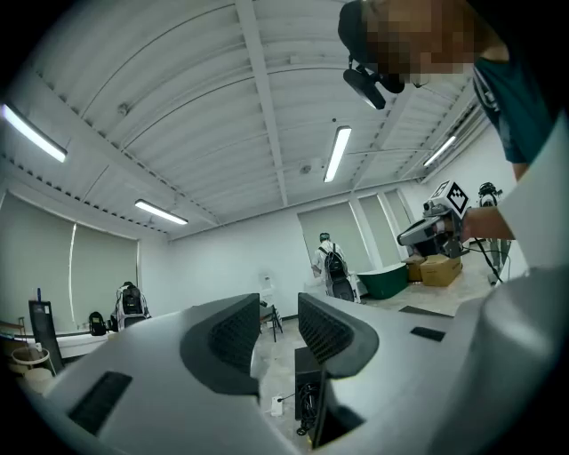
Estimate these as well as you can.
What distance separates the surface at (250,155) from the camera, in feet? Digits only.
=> 6.1
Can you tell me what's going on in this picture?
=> A fisheye view past a pair of grey gripper jaws shows a white room with a ribbed ceiling, where one person leans in close at the right holding a device and another stands in the background.
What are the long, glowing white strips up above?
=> They are ceiling lights.
